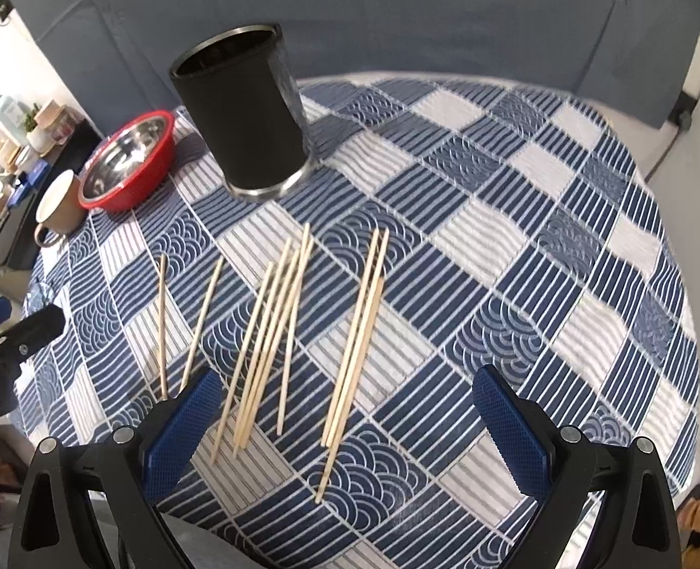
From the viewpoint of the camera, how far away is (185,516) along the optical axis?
0.642 ft

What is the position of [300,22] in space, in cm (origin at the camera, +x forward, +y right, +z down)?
(31.5, -6.6, -36.2)

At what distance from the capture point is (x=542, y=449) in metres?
0.063

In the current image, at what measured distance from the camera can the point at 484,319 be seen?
9.75 inches

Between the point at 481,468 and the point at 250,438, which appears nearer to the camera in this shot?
the point at 481,468

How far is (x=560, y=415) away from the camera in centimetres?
20.4

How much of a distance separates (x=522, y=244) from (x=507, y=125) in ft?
0.618

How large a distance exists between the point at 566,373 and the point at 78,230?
664mm

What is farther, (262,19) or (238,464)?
(262,19)

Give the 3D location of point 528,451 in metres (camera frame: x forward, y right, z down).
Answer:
(0.068, 0.050, 0.047)

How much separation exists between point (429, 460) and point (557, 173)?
344 millimetres

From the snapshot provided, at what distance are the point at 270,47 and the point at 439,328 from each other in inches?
10.65

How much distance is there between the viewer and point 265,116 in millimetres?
237

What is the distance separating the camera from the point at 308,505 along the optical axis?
200mm

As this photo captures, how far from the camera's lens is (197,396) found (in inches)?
3.61

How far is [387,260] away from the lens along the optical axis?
27.9cm

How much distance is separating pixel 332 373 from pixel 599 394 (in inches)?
9.67

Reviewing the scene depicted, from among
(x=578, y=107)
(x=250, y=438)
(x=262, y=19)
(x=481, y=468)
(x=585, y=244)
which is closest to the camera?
(x=481, y=468)

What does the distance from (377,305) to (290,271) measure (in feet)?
0.274

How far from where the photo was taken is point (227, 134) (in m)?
0.243

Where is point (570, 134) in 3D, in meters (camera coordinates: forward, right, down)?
(0.328, 0.319, -0.214)

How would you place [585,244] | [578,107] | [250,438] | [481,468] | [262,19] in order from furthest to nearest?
[578,107] → [262,19] → [585,244] → [250,438] → [481,468]

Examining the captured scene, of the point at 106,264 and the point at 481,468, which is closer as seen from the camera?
the point at 481,468
